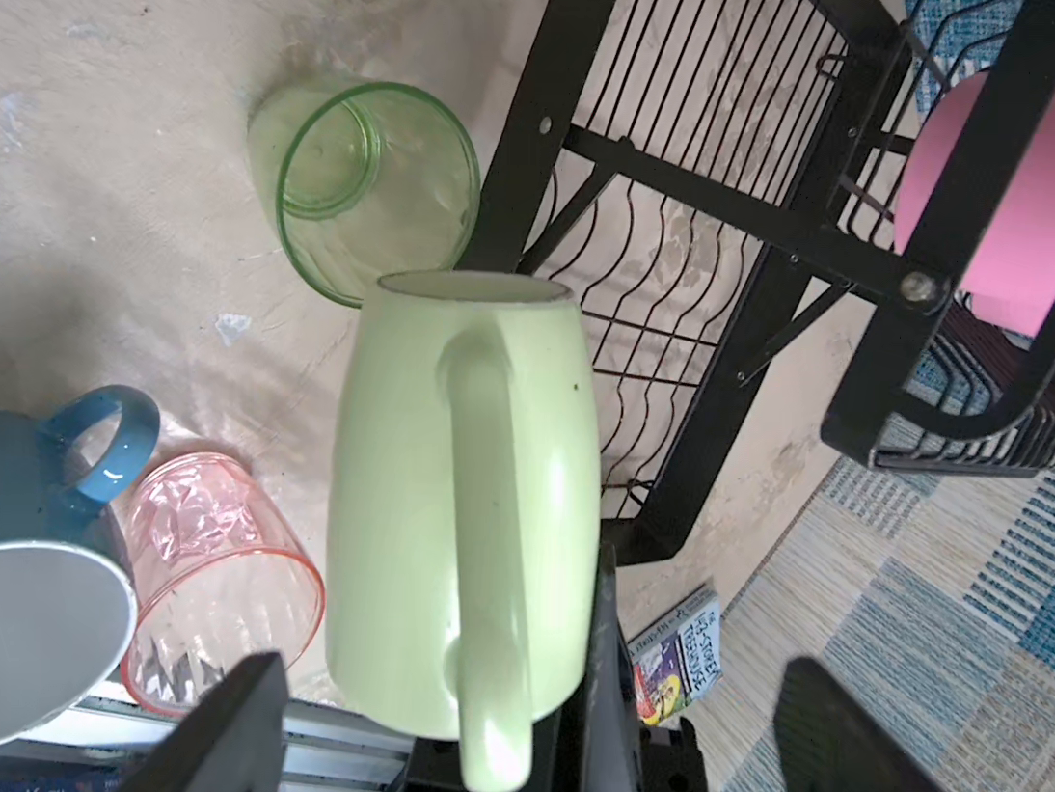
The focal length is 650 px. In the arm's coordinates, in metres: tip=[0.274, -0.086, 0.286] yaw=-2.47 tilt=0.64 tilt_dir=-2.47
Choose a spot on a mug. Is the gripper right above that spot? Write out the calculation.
Mug: at (461, 485)
Spot straight below the gripper: (171, 214)
Gap right in the picture ≈ 0.015 m
Gap up in the picture ≈ -0.003 m
Picture right, in the arm's axes = (cos(yaw), sin(yaw)) = (cos(-2.47), sin(-2.47)) = (-0.783, -0.622)
Picture up, in the arm's axes = (-sin(yaw), cos(yaw)) = (0.622, -0.783)
Move = gap right * picture right + gap up * picture up = 0.015 * (-0.783, -0.622) + (-0.003) * (0.622, -0.783) = (-0.014, -0.007) m
Goal = tip + move = (0.274, -0.086) + (-0.014, -0.007) = (0.260, -0.093) m
Length of the move = sqrt((-0.014)^2 + (-0.007)^2) = 0.016 m
Lined up (within 0.02 m)? 0.016 < 0.02, so yes
